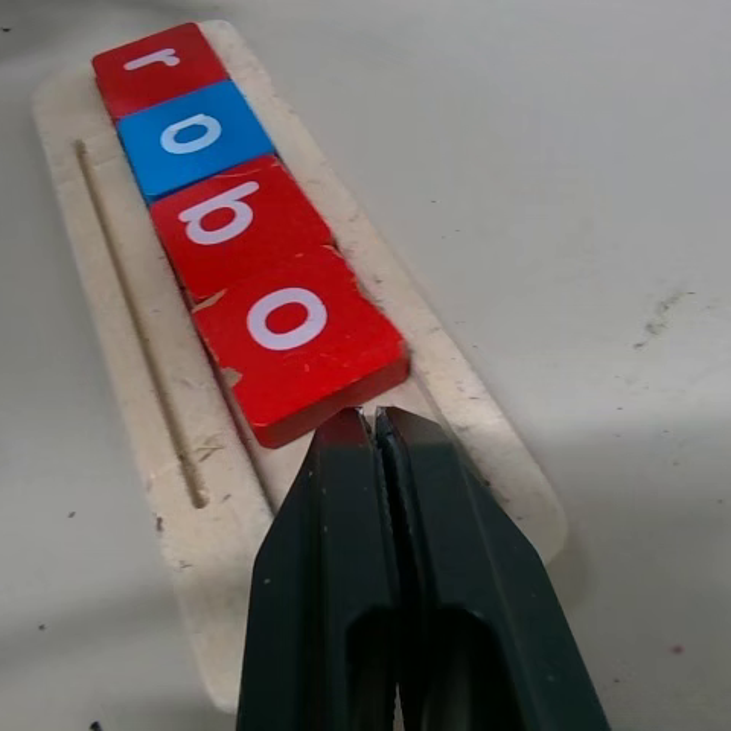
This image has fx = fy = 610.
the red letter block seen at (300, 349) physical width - 2.9 cm.
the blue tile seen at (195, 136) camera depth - 13.9 cm.
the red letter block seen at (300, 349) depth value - 10.5 cm.
